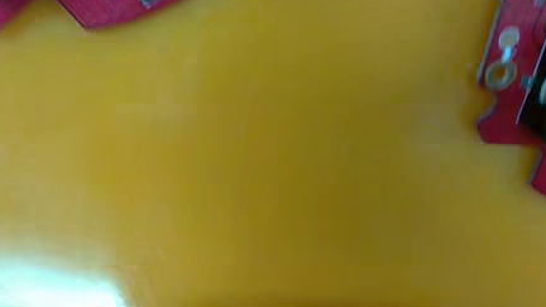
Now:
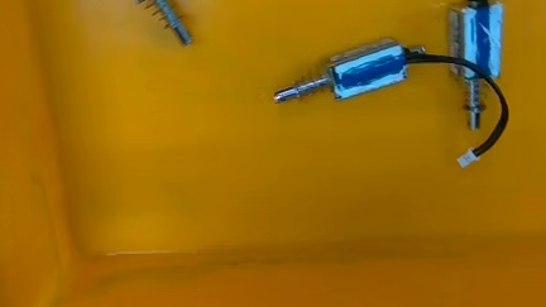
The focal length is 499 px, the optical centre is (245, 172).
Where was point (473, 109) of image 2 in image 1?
out of view
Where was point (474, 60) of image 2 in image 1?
out of view
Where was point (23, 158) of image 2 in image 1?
out of view
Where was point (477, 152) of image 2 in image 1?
out of view
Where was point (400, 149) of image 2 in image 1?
out of view
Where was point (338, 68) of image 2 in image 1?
out of view
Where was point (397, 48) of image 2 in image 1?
out of view
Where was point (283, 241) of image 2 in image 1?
out of view
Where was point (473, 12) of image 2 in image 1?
out of view
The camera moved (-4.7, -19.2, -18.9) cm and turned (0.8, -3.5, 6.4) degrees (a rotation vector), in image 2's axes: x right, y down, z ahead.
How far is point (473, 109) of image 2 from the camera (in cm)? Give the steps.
In image 1: out of view, so can't triangulate
Estimated depth ≈ 20.6 cm
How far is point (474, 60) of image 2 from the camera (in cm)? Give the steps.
In image 1: out of view, so can't triangulate
Estimated depth ≈ 19.2 cm
